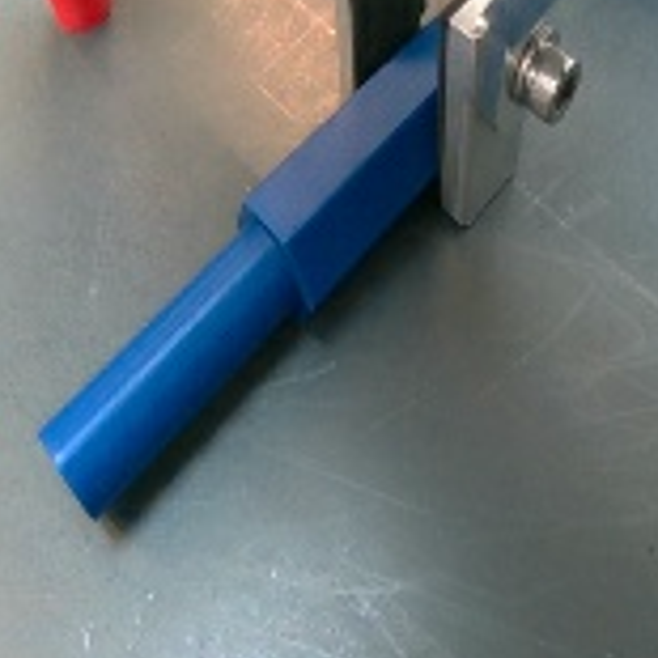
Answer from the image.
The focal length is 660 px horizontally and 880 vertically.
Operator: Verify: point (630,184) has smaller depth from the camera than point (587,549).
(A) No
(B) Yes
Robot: (A)
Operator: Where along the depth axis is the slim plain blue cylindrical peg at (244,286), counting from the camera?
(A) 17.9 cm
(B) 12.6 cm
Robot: (B)
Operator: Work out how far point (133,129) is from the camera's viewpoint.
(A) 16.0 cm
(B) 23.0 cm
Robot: (A)
